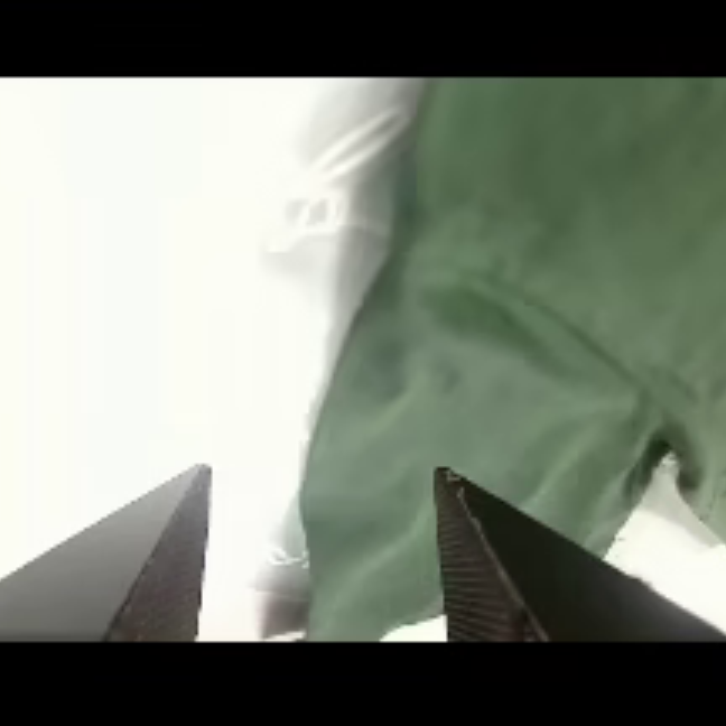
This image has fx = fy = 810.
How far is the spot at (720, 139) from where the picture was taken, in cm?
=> Somewhere near 26.1 centimeters.
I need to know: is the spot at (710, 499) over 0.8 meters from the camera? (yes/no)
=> No
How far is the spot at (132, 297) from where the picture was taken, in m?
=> 0.202 meters.
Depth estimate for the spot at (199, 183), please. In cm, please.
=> I'd say 18.9 centimeters.
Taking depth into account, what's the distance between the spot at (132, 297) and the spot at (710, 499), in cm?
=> Approximately 36.1 centimeters.
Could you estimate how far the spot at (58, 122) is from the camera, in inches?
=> Around 6.5 inches.
